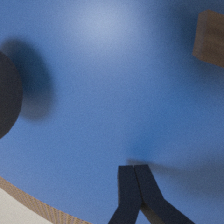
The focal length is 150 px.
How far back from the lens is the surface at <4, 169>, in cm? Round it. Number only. 22
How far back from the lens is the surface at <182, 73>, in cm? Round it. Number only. 7
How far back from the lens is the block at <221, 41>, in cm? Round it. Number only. 4
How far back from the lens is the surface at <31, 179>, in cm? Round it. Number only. 19
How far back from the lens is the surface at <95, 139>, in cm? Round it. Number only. 10
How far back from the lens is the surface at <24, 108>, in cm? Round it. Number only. 11
